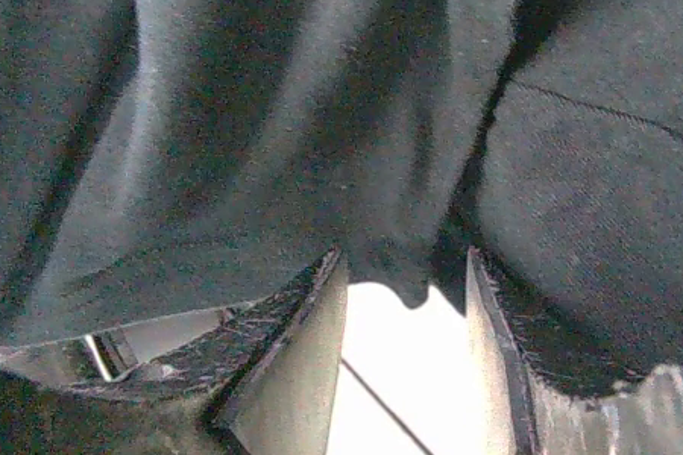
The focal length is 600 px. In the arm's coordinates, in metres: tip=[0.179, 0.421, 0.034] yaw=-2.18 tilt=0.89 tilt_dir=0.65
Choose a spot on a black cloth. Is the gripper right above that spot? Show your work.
Black cloth: at (308, 28)
Where the gripper would land: (425, 254)
Offset right in the image ≈ -0.015 m
Offset up in the image ≈ 0.059 m
Image right, in the arm's axes = (cos(yaw), sin(yaw)) = (cos(-2.18), sin(-2.18)) = (-0.572, -0.820)
Image up, in the arm's axes = (-sin(yaw), cos(yaw)) = (0.820, -0.572)
Move = offset right × image right + offset up × image up = -0.015 × (-0.572, -0.820) + 0.059 × (0.820, -0.572) = (0.057, -0.021) m
Goal = tip + move = (0.179, 0.421) + (0.057, -0.021) = (0.236, 0.400) m
Distance to move = √(0.057² + (-0.021)²) = 0.061 m
Lined up (within 0.02 m)? 0.061 ≥ 0.02, so no
